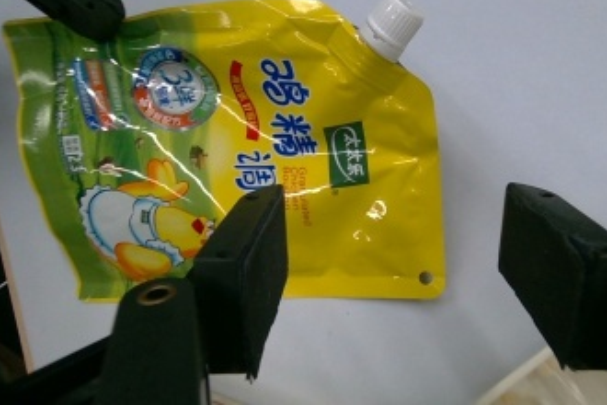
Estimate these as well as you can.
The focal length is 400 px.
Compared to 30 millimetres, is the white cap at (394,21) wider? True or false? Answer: False
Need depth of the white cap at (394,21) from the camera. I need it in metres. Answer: 0.163 metres
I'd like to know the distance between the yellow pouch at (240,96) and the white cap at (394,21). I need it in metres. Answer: 0.078 metres
